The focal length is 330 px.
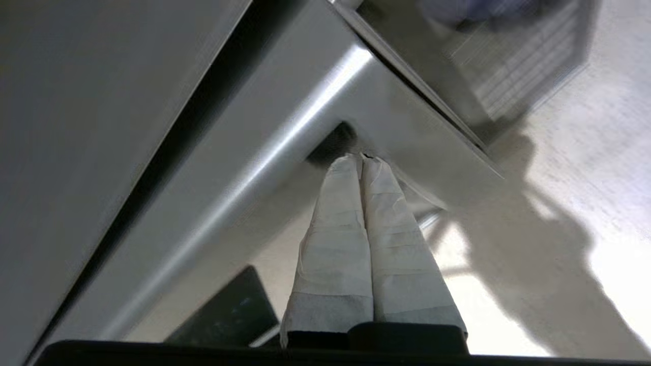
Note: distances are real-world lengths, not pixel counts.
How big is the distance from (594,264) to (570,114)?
13.1cm

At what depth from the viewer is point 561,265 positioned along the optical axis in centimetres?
28.4

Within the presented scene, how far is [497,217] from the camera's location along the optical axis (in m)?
0.31

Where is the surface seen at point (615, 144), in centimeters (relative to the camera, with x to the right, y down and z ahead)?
(24.0, -3.3, 27.0)

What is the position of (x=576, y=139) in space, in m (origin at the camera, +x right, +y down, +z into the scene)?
(0.219, -0.040, 0.285)

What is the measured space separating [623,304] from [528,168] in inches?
5.11

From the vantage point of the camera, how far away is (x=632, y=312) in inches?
10.10

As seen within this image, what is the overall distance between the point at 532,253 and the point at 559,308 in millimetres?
49

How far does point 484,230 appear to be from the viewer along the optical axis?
32.0 centimetres

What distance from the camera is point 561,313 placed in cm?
28.1

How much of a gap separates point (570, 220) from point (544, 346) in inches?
4.48

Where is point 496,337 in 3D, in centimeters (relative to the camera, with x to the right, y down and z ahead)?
(16.0, 14.6, 30.7)

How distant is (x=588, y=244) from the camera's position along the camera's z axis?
10.79 inches

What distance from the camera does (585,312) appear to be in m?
0.27

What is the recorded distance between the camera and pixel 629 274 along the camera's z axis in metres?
0.26

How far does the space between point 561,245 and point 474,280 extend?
0.08 meters

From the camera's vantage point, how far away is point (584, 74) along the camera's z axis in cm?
28.5

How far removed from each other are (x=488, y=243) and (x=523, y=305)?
0.06 meters
